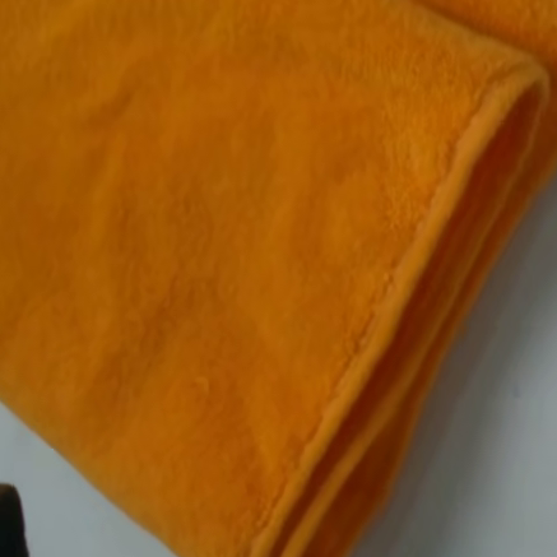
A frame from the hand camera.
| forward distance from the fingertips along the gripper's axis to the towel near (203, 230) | 11 cm |
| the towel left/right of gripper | left |
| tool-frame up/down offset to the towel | 1 cm up |
